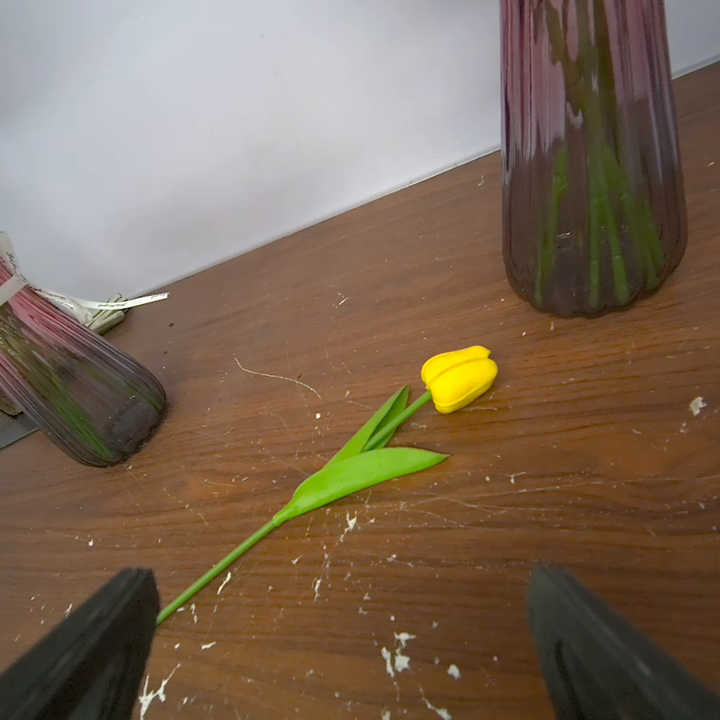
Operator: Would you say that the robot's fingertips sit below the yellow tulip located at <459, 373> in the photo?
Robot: Yes.
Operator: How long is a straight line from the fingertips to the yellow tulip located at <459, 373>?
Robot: The distance from the fingertips to the yellow tulip located at <459, 373> is 18.0 centimeters.
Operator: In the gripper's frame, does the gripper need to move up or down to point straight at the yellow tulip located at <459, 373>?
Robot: For pointing at the yellow tulip located at <459, 373>, the required vertical shift in the end effector's frame is down.
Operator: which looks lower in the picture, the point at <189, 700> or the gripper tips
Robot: The point at <189, 700> is lower in the picture.
